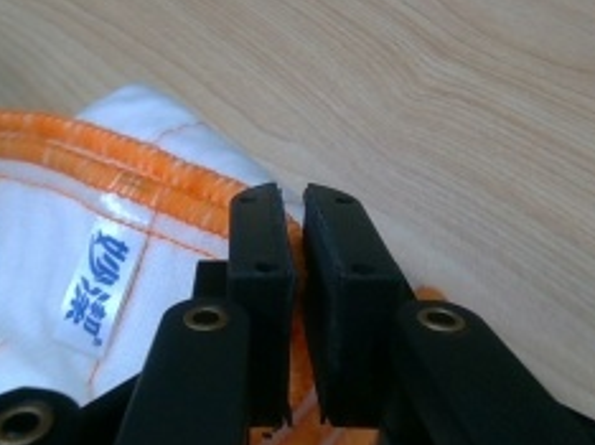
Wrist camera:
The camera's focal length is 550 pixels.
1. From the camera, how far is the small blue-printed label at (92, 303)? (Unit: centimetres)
About 13.2 centimetres
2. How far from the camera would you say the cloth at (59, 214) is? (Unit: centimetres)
About 13.7 centimetres
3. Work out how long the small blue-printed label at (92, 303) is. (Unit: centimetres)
About 3.2 centimetres
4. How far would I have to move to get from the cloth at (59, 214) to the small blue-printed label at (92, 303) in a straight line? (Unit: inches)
About 0.9 inches
